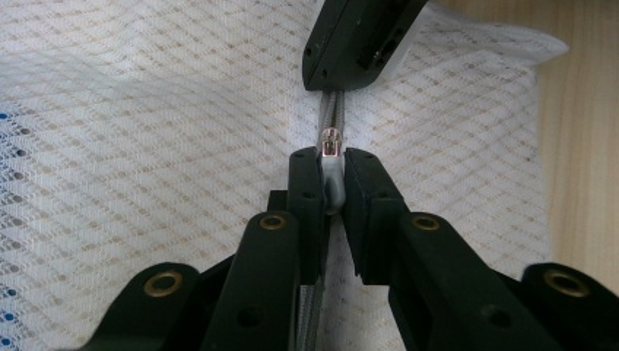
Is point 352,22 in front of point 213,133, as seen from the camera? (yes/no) Yes
